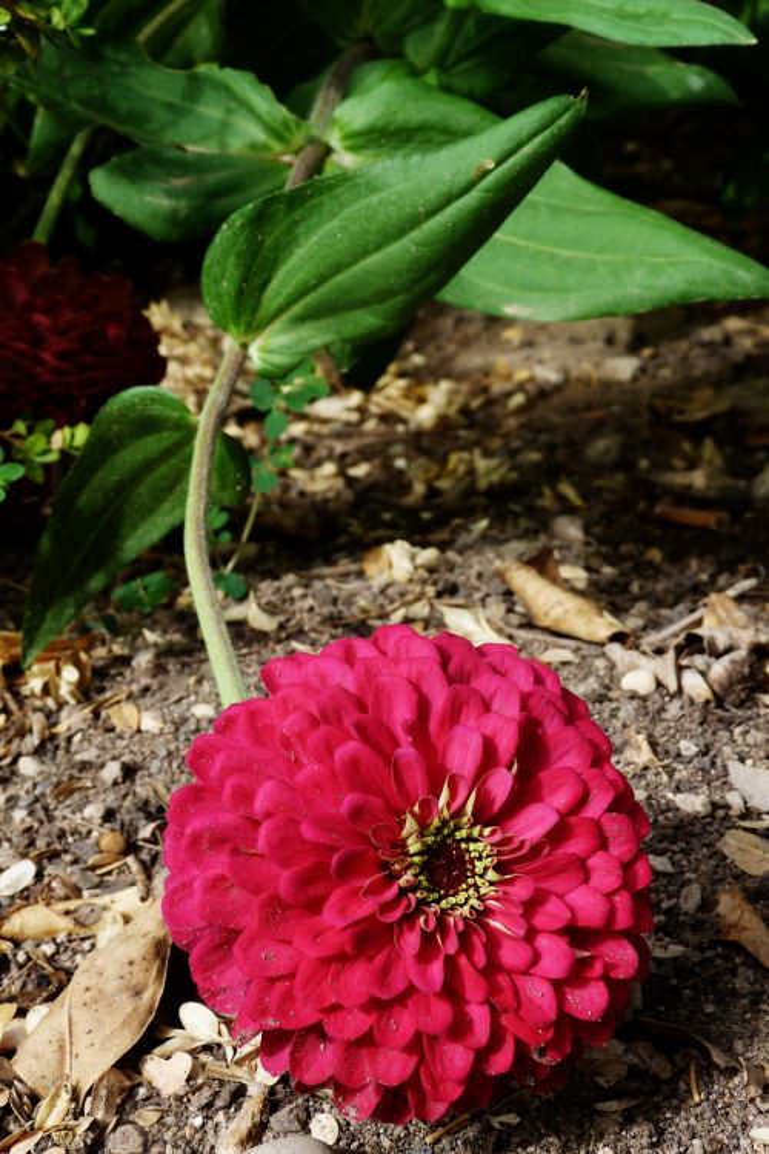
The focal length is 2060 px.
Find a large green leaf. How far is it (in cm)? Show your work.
Pixel: (369, 239)
Opposite edges: (216, 322), (582, 113)
Apparent size = √((582 − 216)² + (322 − 113)²) = 421 px
Physical size ≈ 8.8 cm
Depth = focal length × physical size / apparent size = 2060 × 8.8 / 421 = 43.1 cm
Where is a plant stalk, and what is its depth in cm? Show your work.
Pixel: (217, 417)
Opposite edges: (222, 703), (351, 48)
Apparent size = √((351 − 222)² + (703 − 48)²) = 668 px
Physical size ≈ 14.2 cm
Depth = focal length × physical size / apparent size = 2060 × 14.2 / 668 = 43.8 cm
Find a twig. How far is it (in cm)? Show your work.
Pixel: (692, 617)
Opposite edges: (642, 648), (757, 577)
Apparent size = √((757 − 642)² + (648 − 577)²) = 135 px
Physical size ≈ 3.1 cm
Depth = focal length × physical size / apparent size = 2060 × 3.1 / 135 = 47.3 cm
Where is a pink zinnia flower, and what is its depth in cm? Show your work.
Pixel: (412, 871)
Opposite edges: (237, 705), (602, 1042)
Apparent size = √((602 − 237)² + (1042 − 705)²) = 497 px
Physical size ≈ 8.1 cm
Depth = focal length × physical size / apparent size = 2060 × 8.1 / 497 = 33.6 cm
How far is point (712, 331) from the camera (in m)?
0.627
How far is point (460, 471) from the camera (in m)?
0.557
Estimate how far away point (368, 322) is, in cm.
43.7
